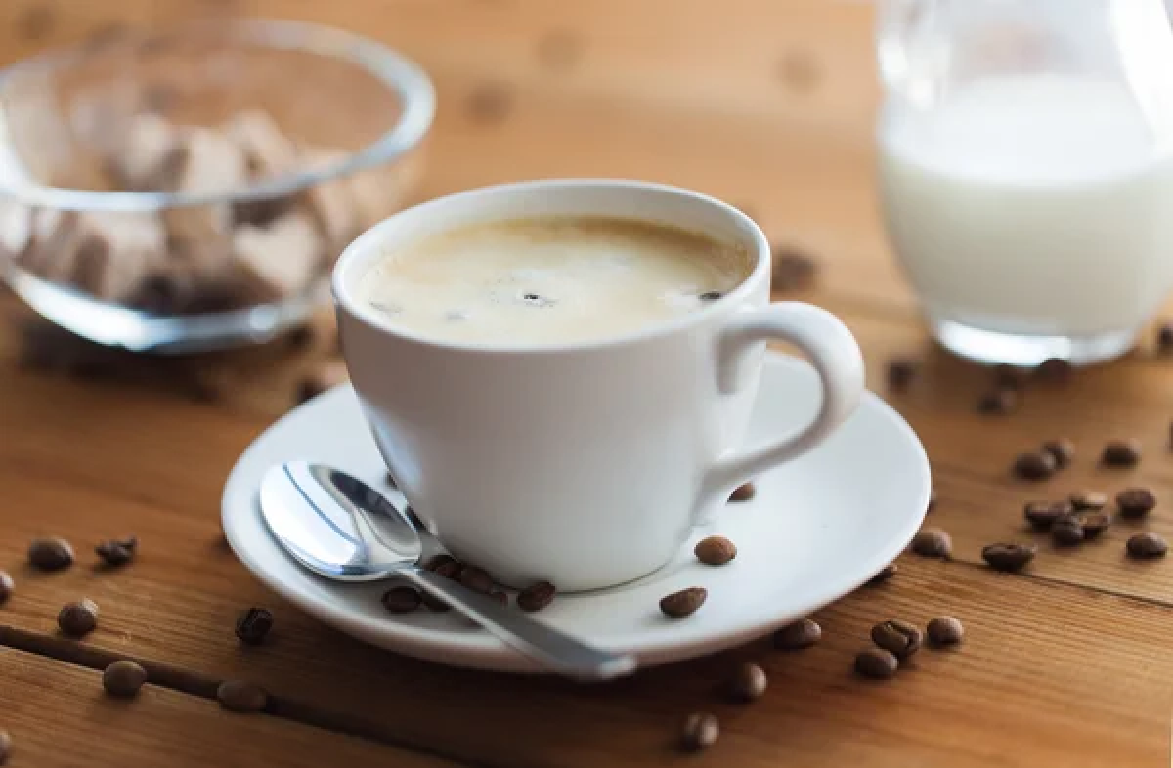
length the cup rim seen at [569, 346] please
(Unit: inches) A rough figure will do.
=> 4
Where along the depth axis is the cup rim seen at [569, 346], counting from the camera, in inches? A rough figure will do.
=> 18
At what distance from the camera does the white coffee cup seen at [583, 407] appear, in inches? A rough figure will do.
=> 18
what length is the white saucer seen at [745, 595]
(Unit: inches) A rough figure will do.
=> 6
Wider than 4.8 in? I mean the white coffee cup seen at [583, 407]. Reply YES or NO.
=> NO
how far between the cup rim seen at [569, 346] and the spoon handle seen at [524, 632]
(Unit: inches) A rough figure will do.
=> 2
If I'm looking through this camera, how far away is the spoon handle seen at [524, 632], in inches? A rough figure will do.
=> 18
